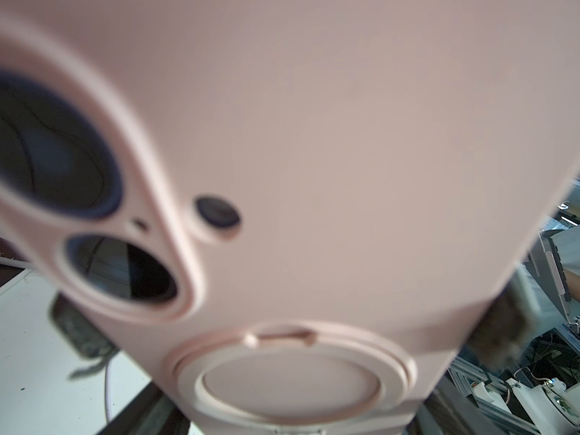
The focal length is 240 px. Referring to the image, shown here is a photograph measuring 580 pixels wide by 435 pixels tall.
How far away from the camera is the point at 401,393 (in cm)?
5.5

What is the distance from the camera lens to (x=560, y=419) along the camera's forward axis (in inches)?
25.65

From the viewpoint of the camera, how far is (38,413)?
241 mm

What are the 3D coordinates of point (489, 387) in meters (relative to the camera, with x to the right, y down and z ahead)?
(0.594, 0.473, 0.708)

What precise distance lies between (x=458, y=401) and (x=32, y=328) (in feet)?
1.330

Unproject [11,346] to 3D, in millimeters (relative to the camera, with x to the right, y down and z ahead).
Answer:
(-291, 126, 265)

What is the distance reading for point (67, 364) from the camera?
27.7 centimetres

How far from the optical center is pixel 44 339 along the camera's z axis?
11.11 inches

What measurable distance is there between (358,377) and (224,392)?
32 millimetres

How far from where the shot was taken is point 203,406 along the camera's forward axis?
0.061 metres

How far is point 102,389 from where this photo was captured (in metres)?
0.278

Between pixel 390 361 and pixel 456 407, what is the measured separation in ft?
0.089

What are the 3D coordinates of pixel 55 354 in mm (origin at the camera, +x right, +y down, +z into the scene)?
(-258, 141, 278)

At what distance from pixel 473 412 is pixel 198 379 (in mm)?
63

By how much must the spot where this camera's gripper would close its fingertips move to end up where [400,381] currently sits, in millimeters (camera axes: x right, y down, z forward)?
(20, -17, -44)

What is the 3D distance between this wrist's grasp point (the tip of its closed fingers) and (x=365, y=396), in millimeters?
42

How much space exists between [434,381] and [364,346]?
26 mm

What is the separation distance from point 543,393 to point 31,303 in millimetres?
1206

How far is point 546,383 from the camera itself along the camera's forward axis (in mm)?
721

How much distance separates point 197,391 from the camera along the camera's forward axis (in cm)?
5.7
